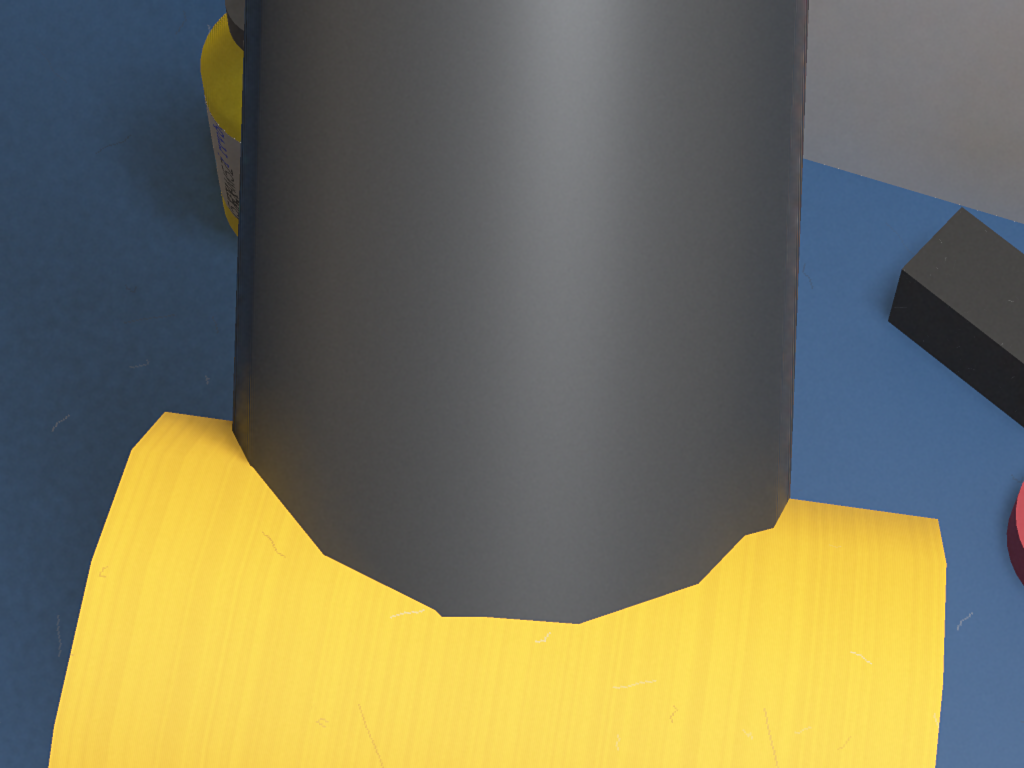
**Question:** What is the depth value of point [522, 497] (centimetres)?
**Answer:** 38.3 centimeters.

**Question:** Is point [464, 257] less than 21 centimeters out from the lens?
**Answer:** No.

**Question:** Relative to the camera, is point [851, 156] nearer than point [767, 229]?
**Answer:** No.

**Question:** What depth would a depth sensor at the camera report for point [289, 739] (centimetres)?
**Answer:** 37.7 centimeters.

**Question:** Estimate depth: point [333, 36]. Answer in centimetres.
**Answer:** 38.9 centimeters.

